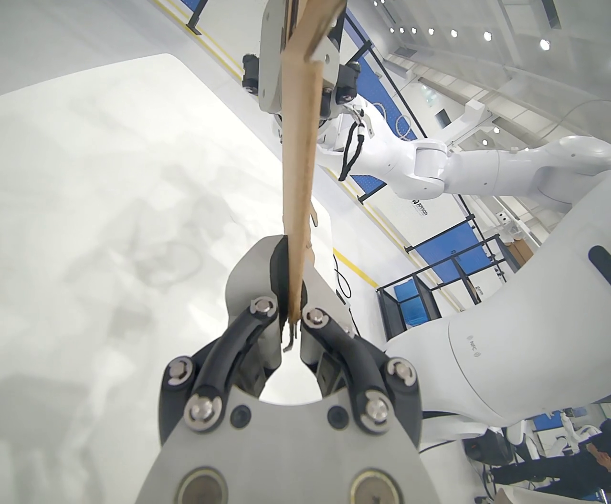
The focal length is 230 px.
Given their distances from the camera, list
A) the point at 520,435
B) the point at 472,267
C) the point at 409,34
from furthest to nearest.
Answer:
the point at 409,34, the point at 472,267, the point at 520,435

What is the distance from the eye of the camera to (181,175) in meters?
0.352

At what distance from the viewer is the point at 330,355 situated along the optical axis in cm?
7.8

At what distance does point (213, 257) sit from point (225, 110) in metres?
0.441

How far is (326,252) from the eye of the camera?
619 millimetres

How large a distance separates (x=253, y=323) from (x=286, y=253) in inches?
1.67

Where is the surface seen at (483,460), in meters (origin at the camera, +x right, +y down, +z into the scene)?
(1.769, 1.888, 1.881)

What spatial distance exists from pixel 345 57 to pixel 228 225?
2.932 metres

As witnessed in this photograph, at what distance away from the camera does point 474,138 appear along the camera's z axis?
177.59 inches

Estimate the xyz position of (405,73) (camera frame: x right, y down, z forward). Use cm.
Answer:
(254.0, -409.8, 487.4)

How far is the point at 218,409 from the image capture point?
5.7 cm

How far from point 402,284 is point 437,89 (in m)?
4.932

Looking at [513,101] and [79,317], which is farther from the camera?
[513,101]

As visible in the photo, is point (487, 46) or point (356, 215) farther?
point (487, 46)

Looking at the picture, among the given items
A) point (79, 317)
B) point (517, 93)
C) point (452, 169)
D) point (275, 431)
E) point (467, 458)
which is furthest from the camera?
point (517, 93)

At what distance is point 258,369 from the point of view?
3.42 inches

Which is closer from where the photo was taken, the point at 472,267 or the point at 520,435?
the point at 520,435

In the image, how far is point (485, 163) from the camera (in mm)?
449

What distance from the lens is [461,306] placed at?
3543 mm

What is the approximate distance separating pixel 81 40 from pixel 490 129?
606.7cm

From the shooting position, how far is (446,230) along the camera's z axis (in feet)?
11.244

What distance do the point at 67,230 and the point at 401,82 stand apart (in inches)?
255.25

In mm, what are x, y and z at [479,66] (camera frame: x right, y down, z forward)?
(3657, -3709, 4068)
